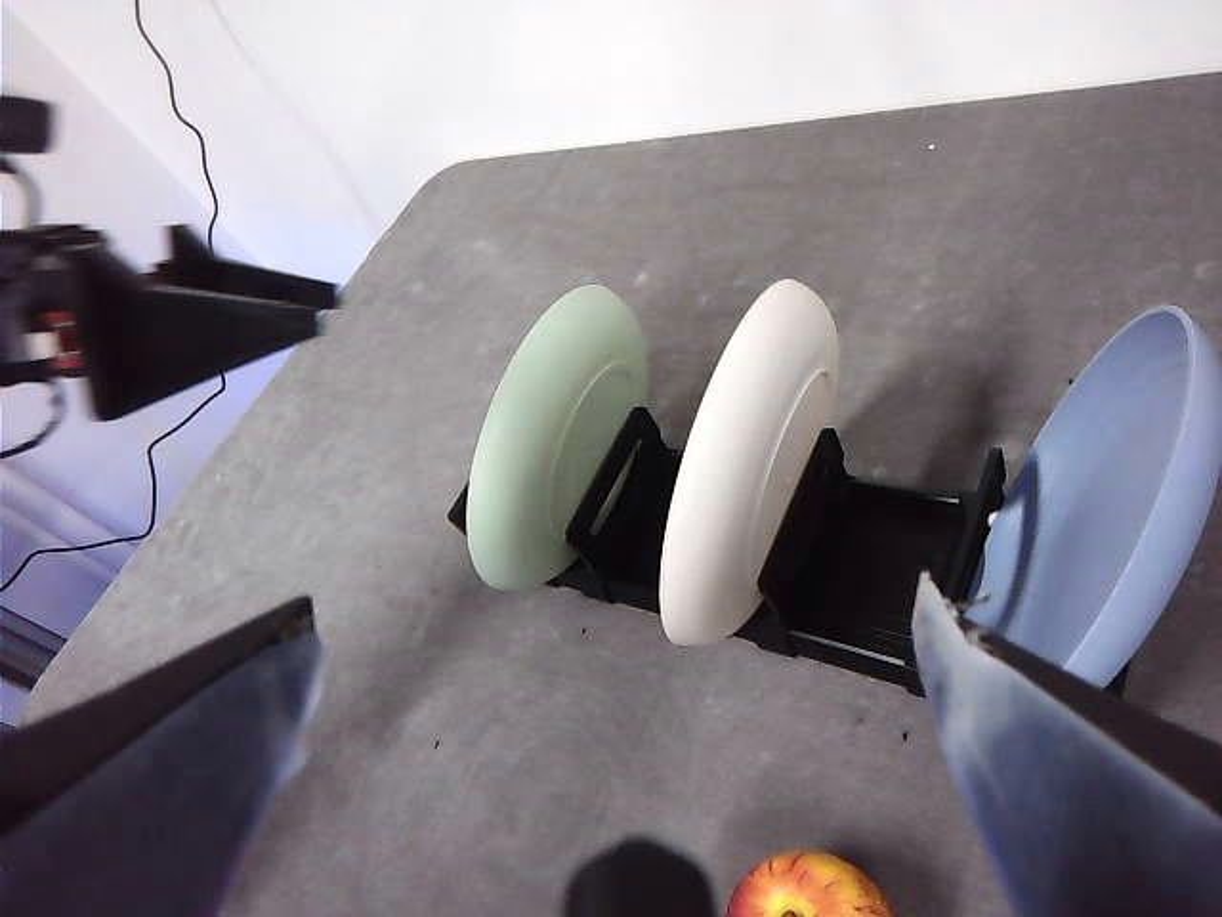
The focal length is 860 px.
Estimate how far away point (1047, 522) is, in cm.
44.9
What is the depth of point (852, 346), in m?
0.621
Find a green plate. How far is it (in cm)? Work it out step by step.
Location: (569, 386)
Endpoints: (487, 583), (614, 295)
Apparent span = sqrt((614 - 487)^2 + (583 - 295)^2) = 315 px
Physical span: about 18.2 cm
Depth = focal length * physical span / apparent span = 860 * 18.2 / 315 = 49.7 cm
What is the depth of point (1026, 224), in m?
0.615
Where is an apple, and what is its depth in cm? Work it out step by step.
Location: (799, 883)
Endpoints: (739, 883), (873, 883)
Apparent span = 873 - 739 = 134 px
Physical span: about 5.7 cm
Depth = focal length * physical span / apparent span = 860 * 5.7 / 134 = 36.6 cm
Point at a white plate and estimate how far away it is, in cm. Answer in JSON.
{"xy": [770, 400], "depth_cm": 37.6}
